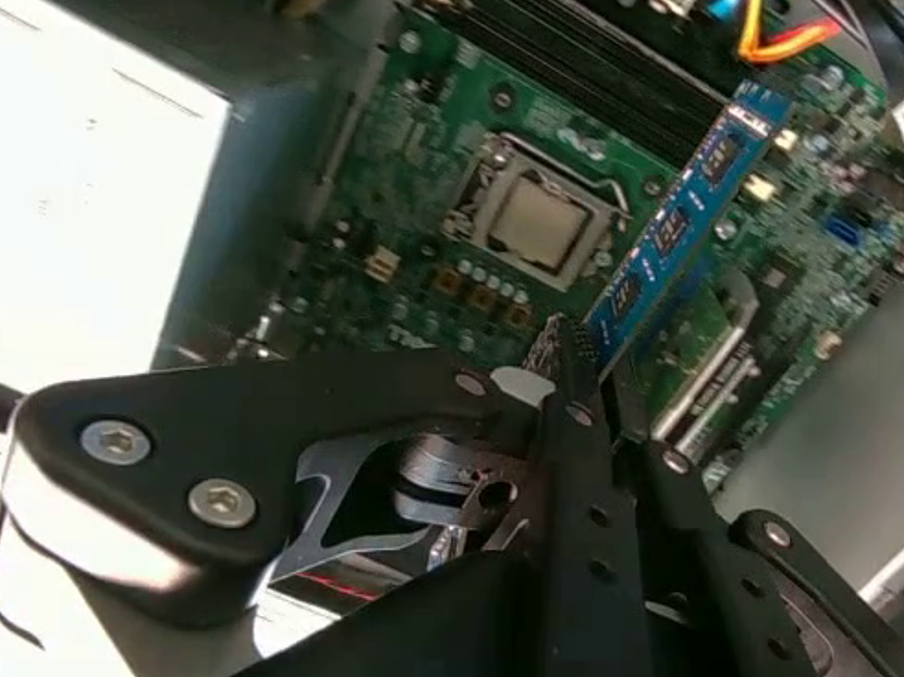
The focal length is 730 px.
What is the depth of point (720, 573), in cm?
9.6
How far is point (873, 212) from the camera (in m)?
0.322
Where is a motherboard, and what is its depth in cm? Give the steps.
Position in the image: (505, 195)
Opposite edges: (346, 145), (880, 299)
Size in pixels = sqrt((880 - 346)**2 + (299 - 145)**2) = 556 px
Actual size ~ 25.2 cm
Depth = focal length * actual size / size in pixels = 730 * 25.2 / 556 = 33.1 cm
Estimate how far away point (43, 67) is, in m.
0.176
